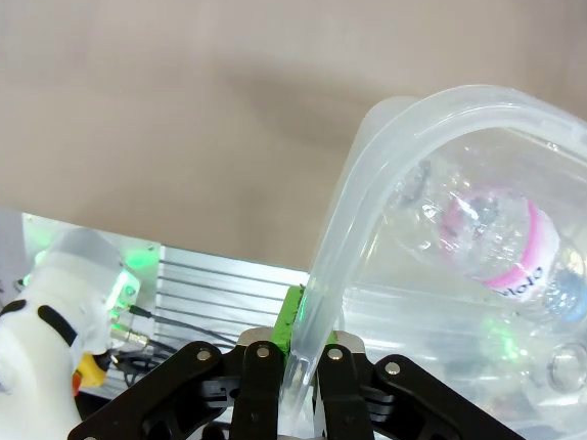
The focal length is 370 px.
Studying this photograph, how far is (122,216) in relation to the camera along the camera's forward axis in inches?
13.94

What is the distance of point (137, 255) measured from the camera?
52.3 centimetres

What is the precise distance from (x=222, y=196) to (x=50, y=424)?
286mm

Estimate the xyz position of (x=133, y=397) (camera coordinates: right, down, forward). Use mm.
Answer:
(-42, 47, 84)

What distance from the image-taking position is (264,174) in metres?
0.350

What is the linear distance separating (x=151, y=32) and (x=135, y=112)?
0.249 feet

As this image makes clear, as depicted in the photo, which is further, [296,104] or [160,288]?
[160,288]

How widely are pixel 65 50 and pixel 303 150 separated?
253 millimetres

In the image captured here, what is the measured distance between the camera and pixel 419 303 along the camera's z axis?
22.6cm

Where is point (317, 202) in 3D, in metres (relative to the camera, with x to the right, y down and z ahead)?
(0.024, -0.018, 0.366)

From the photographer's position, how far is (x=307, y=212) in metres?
0.370

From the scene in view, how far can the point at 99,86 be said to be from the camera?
11.80 inches

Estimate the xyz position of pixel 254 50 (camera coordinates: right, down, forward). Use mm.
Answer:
(-34, -149, 302)

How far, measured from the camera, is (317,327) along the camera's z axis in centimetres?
11.4

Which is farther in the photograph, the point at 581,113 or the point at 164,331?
the point at 164,331

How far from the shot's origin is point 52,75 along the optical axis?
288 mm

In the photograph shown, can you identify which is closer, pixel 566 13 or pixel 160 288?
pixel 566 13

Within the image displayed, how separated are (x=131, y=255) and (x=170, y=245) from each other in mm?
190

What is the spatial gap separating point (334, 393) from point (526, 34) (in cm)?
40.4

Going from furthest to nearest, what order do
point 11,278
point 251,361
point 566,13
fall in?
point 11,278 > point 566,13 > point 251,361

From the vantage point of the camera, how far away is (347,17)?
0.296 m

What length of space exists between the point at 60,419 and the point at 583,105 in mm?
677

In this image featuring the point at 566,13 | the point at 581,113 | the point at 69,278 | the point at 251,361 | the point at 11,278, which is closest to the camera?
the point at 251,361
